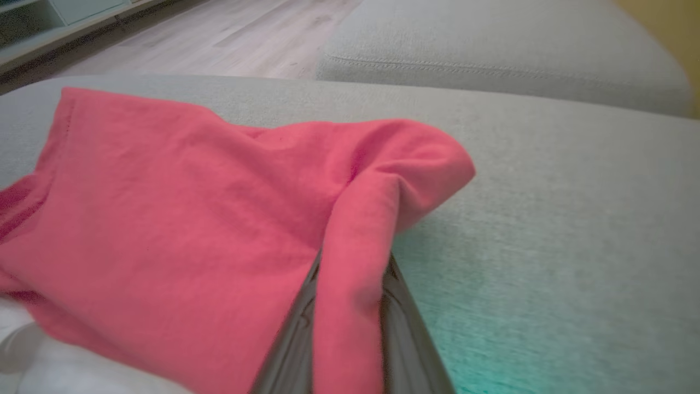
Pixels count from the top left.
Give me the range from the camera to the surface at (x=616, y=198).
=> 14.5 cm
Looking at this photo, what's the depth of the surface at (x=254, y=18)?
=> 176.1 cm
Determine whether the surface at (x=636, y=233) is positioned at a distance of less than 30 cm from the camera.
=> yes
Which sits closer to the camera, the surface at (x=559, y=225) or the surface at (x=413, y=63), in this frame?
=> the surface at (x=559, y=225)
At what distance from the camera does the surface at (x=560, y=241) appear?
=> 12.7 cm
